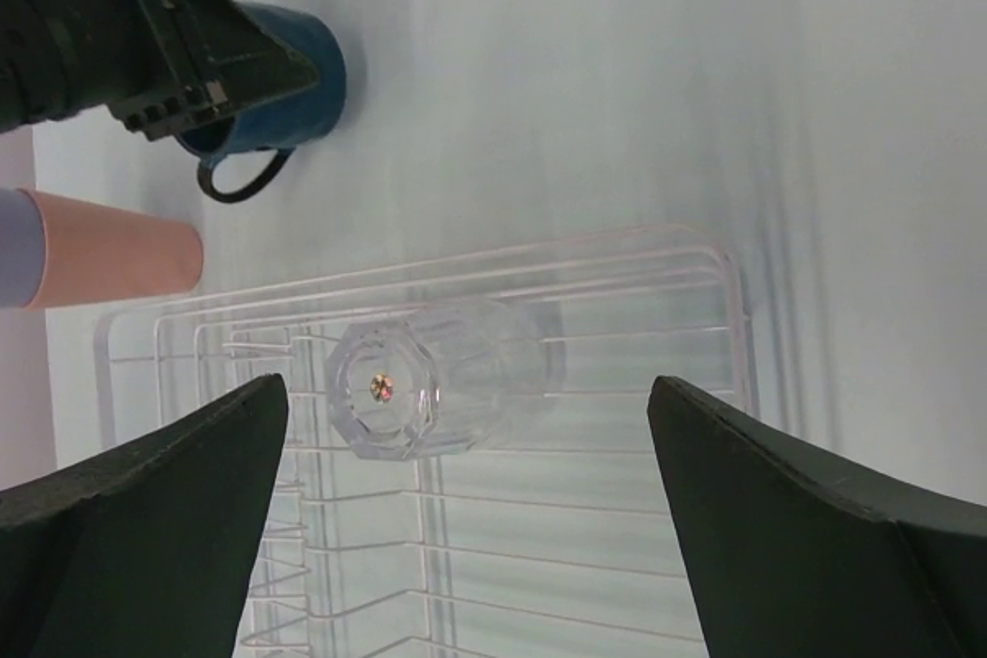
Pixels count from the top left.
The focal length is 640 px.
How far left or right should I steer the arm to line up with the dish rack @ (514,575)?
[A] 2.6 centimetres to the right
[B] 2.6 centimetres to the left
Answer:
[A] 2.6 centimetres to the right
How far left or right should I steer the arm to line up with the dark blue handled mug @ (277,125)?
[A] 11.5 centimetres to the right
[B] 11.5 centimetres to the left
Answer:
[B] 11.5 centimetres to the left
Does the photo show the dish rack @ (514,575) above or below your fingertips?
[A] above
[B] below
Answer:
[B] below
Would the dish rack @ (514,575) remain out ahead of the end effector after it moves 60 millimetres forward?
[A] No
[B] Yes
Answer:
[A] No
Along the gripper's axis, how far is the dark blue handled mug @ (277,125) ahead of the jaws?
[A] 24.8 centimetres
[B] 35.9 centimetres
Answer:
[A] 24.8 centimetres
